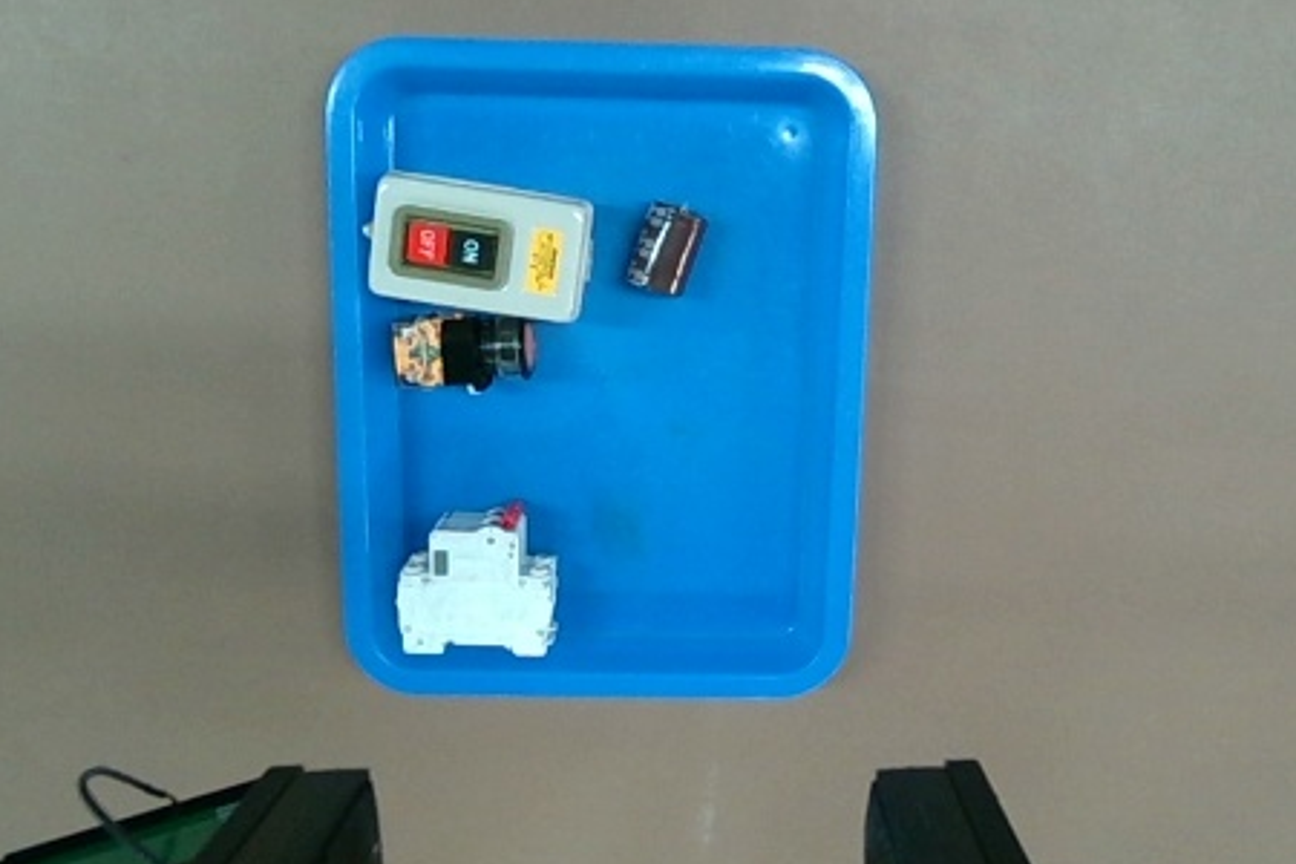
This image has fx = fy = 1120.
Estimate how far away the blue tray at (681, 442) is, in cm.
56.6
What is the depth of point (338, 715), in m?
0.62
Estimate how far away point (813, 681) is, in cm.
59.0
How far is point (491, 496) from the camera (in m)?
0.60
